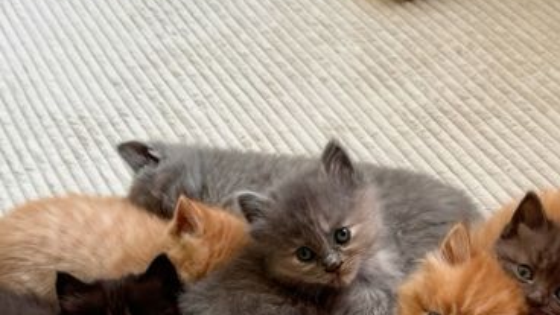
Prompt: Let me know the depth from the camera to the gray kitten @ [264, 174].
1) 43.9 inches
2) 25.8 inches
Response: 1

